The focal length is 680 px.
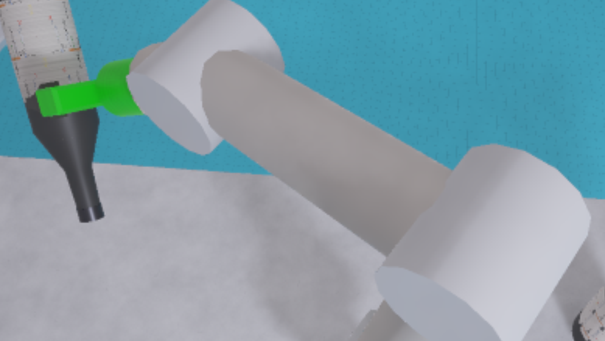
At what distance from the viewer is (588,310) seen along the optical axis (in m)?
0.94

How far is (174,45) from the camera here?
62.3 centimetres

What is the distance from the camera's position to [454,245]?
39.6 centimetres

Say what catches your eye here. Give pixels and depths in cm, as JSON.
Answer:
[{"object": "bottle", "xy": [48, 59], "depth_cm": 79.3}]

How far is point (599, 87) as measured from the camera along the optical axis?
7.136ft

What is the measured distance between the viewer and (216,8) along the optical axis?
642 millimetres

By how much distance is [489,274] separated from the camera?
386 mm

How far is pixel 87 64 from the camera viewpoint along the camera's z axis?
92.48 inches

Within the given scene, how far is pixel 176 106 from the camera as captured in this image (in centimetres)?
61.4
